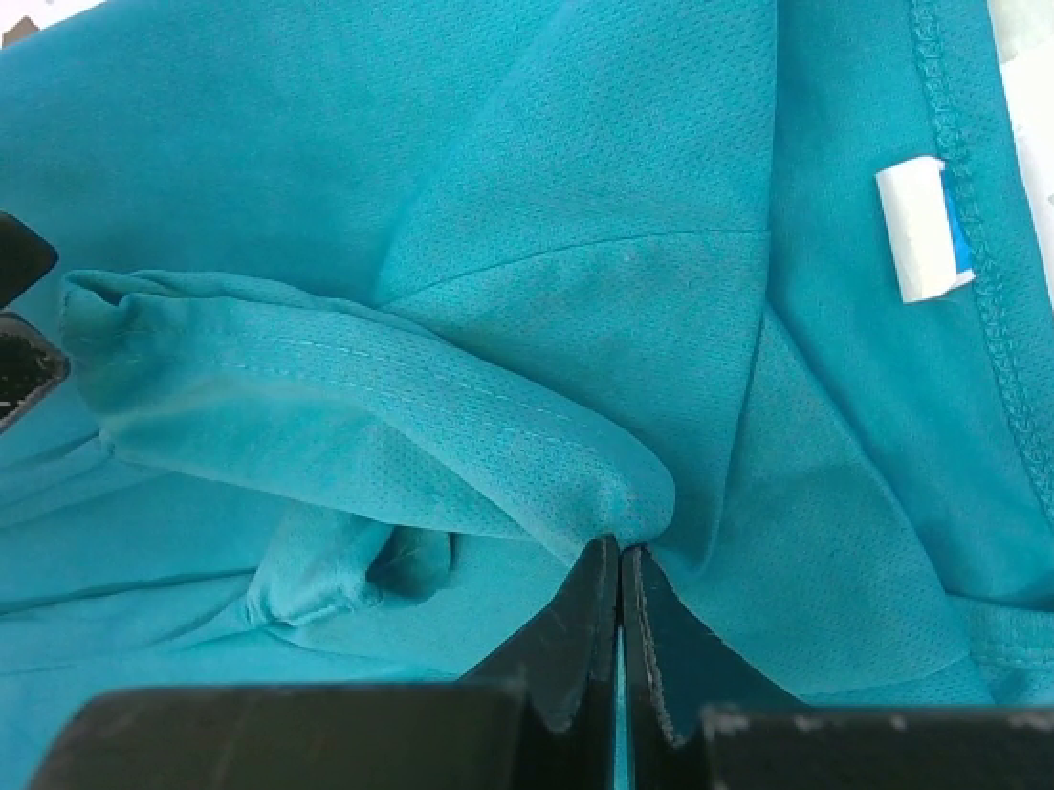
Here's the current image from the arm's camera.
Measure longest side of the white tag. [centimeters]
roughly 2.6cm
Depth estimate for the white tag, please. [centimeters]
roughly 14.1cm
